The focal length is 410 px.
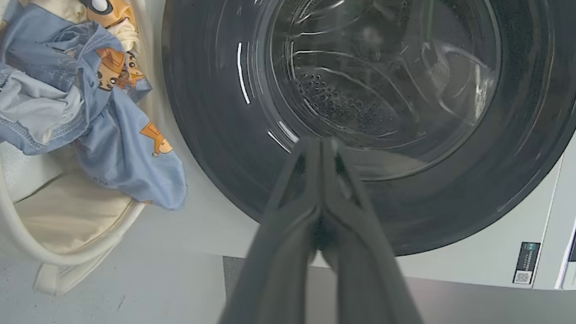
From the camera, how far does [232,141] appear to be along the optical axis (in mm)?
525

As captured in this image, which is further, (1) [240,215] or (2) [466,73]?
(1) [240,215]

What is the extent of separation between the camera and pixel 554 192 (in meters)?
0.501

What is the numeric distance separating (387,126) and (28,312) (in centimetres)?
59.6

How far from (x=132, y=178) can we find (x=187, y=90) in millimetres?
121

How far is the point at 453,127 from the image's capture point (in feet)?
1.600

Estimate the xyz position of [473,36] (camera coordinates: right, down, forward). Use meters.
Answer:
(0.221, -0.148, 0.443)

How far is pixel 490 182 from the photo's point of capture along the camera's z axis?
47.4 cm

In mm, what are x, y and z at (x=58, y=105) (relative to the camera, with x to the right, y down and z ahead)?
(-203, -51, 372)

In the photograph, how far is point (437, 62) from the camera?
473 mm

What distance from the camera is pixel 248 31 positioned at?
19.39 inches

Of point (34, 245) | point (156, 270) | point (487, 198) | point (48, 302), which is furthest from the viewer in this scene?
point (156, 270)

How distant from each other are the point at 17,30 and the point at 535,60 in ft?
1.744

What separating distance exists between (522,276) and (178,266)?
0.845m

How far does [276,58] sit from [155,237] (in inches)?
13.34

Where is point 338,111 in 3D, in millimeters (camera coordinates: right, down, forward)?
(68, -67, 534)

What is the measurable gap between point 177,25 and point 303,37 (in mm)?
154

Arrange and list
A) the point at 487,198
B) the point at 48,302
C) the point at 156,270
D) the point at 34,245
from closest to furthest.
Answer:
1. the point at 34,245
2. the point at 487,198
3. the point at 48,302
4. the point at 156,270

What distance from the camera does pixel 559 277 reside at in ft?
1.797

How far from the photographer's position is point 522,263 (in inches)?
21.57

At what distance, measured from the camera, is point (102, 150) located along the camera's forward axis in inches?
18.88

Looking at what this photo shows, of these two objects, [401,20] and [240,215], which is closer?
[401,20]

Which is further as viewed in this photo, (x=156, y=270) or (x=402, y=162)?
(x=156, y=270)
